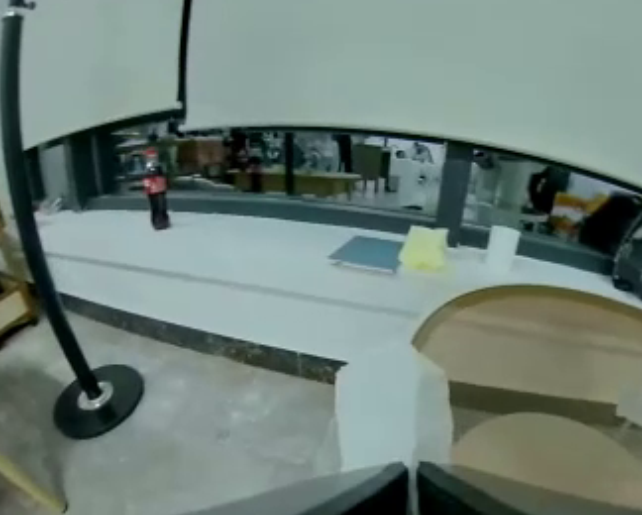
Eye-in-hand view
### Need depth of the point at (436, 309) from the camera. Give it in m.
Depth: 0.351 metres.

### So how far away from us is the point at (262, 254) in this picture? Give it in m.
That's 0.757 metres.

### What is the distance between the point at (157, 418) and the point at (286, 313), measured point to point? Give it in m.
About 0.456 metres apart.

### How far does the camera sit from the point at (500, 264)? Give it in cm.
Around 64.6 centimetres.

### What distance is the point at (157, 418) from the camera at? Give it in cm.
It's about 72.9 centimetres away.

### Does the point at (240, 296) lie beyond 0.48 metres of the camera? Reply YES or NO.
YES

